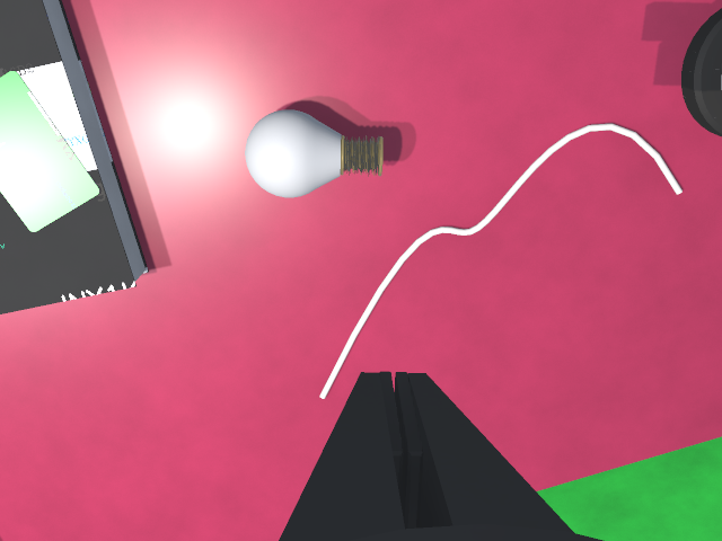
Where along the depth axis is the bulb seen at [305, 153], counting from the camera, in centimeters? 40.7 centimeters.
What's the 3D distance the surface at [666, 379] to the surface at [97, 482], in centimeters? 44.3 centimeters.
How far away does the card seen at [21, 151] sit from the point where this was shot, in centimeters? 42.2 centimeters.
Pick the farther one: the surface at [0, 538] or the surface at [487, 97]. The surface at [0, 538].
